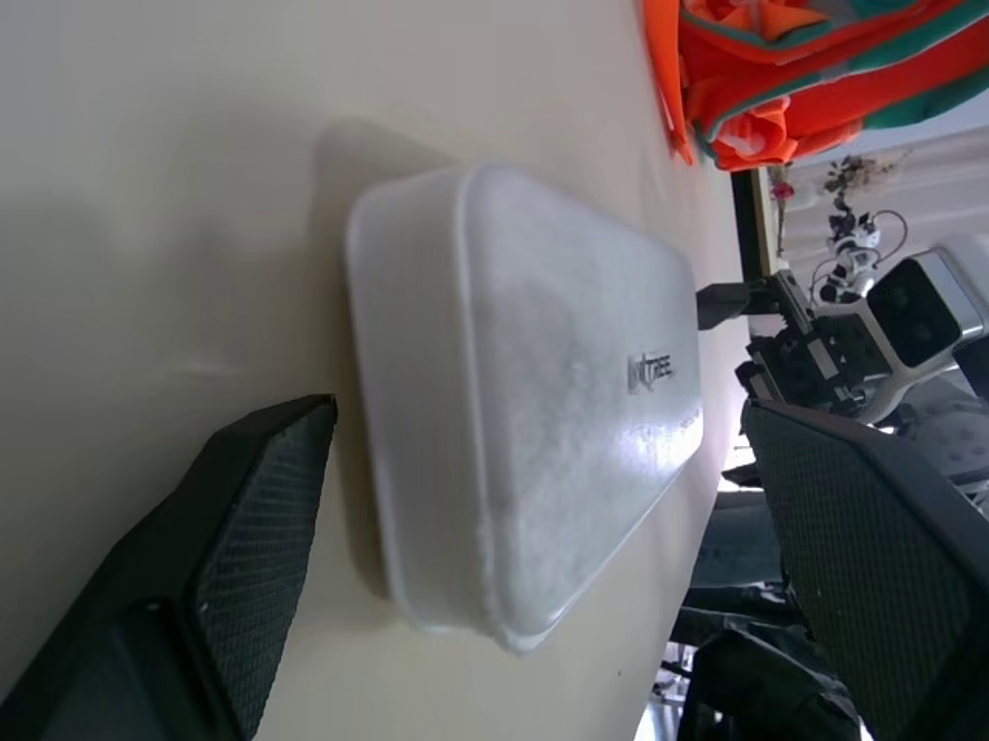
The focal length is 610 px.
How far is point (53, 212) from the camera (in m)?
0.070
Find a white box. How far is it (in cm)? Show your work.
Pixel: (527, 328)
Opposite edges: (507, 167), (562, 613)
Apparent span = √((562 − 507)² + (613 − 167)²) = 449 px
Physical span ≈ 7.3 cm
Depth = focal length × physical span ÷ apparent span = 610 × 7.3 ÷ 449 = 9.9 cm
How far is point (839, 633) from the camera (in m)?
0.075
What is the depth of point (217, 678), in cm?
6.0
